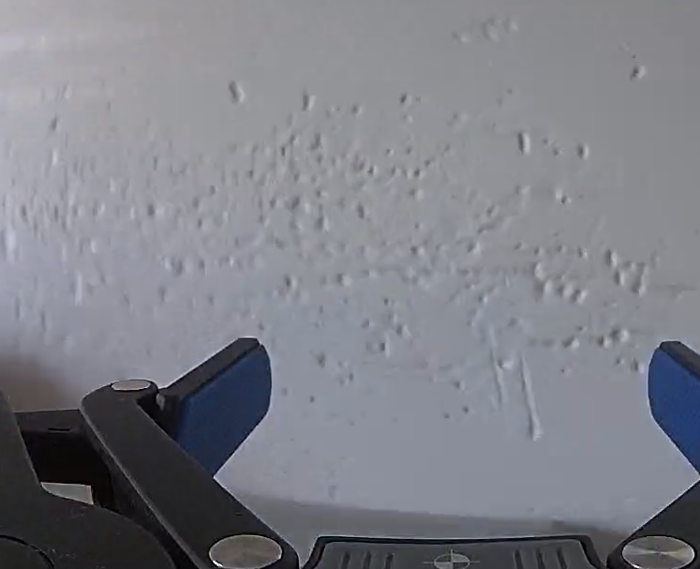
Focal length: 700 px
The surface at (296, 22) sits 0.989 meters from the camera.
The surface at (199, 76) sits 1.012 meters from the camera.
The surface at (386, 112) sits 0.932 meters from the camera.
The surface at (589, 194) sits 0.849 meters from the camera.
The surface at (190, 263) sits 0.965 meters from the camera.
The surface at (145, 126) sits 1.019 meters from the camera.
